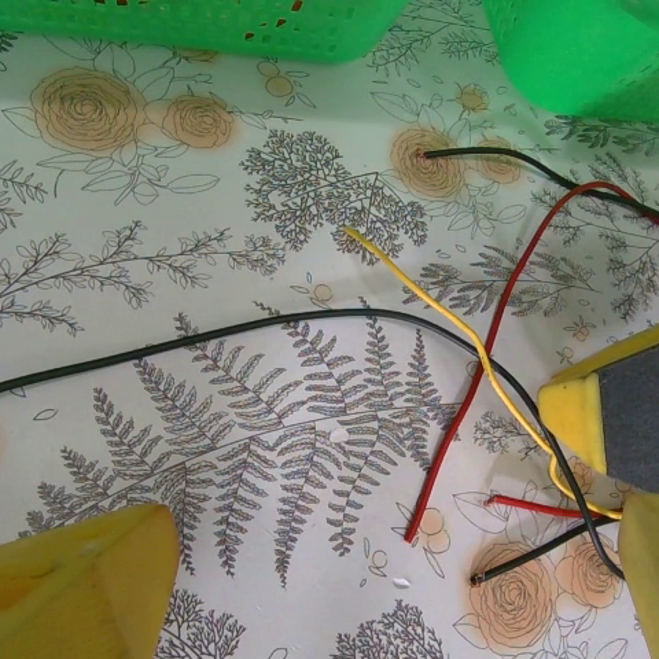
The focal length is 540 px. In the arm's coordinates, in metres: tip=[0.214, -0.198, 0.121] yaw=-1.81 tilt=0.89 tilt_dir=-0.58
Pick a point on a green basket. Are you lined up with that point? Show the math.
Green basket: pixel (640, 61)
Where the gripper would land if it went straight down: (281, 532)
Error right in the picture ~ 0.143 m
Error up in the picture ~ 0.204 m
Picture right, in the arm's axes = (cos(yaw), sin(yaw)) = (cos(-1.81), sin(-1.81)) = (-0.237, -0.972)
Picture up, in the arm's axes = (-sin(yaw), cos(yaw)) = (0.972, -0.237)
Move = error right * picture right + error up * picture up = 0.143 * (-0.237, -0.972) + 0.204 * (0.972, -0.237) = (0.164, -0.187) m
Goal = tip + move = (0.214, -0.198) + (0.164, -0.187) = (0.378, -0.385) m
Length of the move = sqrt(0.164**2 + (-0.187)**2) = 0.249 m
Lined up (within 0.02 m)? 0.249 >= 0.02, so no
